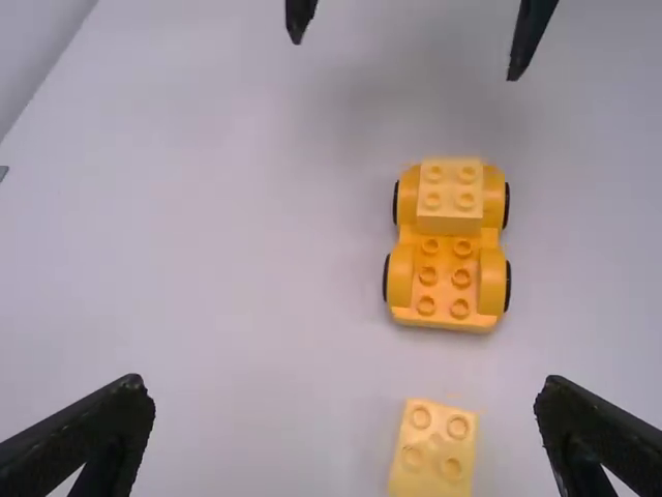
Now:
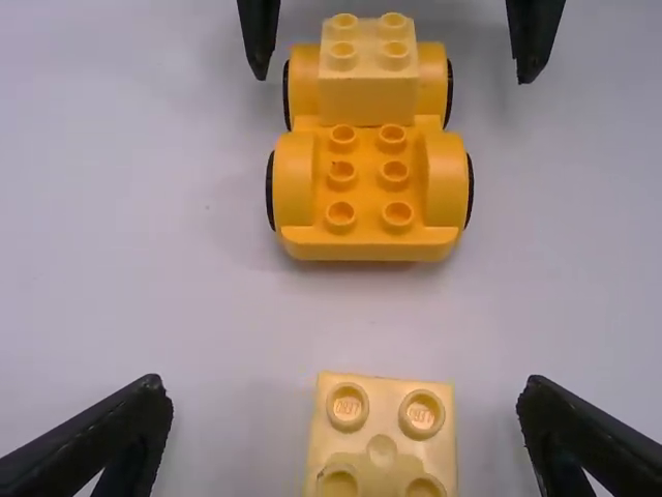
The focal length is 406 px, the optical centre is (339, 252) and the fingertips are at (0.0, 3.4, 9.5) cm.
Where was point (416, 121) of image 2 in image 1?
[481, 232]
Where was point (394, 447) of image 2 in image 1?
[441, 441]
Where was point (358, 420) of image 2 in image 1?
[425, 424]
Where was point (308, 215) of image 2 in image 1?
[407, 301]
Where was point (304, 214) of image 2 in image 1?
[405, 301]
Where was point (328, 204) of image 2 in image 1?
[419, 295]
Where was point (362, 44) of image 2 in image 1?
[446, 189]
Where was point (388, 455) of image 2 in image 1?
[438, 444]
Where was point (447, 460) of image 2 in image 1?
[468, 452]
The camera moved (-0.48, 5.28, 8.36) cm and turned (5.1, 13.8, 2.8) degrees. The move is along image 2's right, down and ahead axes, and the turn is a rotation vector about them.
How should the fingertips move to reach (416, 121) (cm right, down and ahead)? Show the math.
In image 1: (481, 232)
Lens distortion: small
With the camera's turn undone = (481, 232) rotated by (-5.1, -13.8, -2.8) degrees = (378, 264)
Shift in y = 264 - 121 = 143 px
Pixels from centre = 264 - 252 = 12 px
Depth = (focal length * move down - pixels from centre * move ahead) / shift = (406 * 5.28 - 12 * 8.36) / 143 = (2143.68 - 100.32) / 143 = 2043.36 / 143 = 14.3 cm
Right of the camera = (x - centre x) * depth / focal length = (416 - 339) * 14.3 / 406 = 2.7 cm
Down from the camera = (y - centre y) * depth / focal length = (121 - 252) * 14.3 / 406 = -4.6 cm
Offset = (right, down, depth) - fingertips = (2.7, -4.6, 14.3) - (0.0, 3.4, 9.5) = (2.7, -8.0, 4.8) cm
Is that point where the fingertips would close? no
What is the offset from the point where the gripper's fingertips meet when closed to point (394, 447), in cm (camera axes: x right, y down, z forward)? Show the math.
In image 1: (441, 441)
Lens distortion: small
With the camera's turn undone = (441, 441) rotated by (-5.1, -13.8, -2.8) degrees = (353, 477)
Shift in x = 353 - 394 = -41 px
Pixels from centre = 353 - 339 = 14 px
Depth = (focal length * move right - pixels from centre * move ahead) / shift = (406 * (-0.48) - 14 * 8.36) / (-41) = (-194.88 - 117.04) / (-41) = -311.92 / (-41) = 7.6 cm
Right of the camera = (x - centre x) * depth / focal length = (394 - 339) * 7.6 / 406 = 1.0 cm
Down from the camera = (y - centre y) * depth / focal length = (447 - 252) * 7.6 / 406 = 3.7 cm
Offset = (right, down, depth) - fingertips = (1.0, 3.7, 7.6) - (0.0, 3.4, 9.5) = (1.0, 0.3, -1.9) cm
Is that point where the fingertips would close? yes
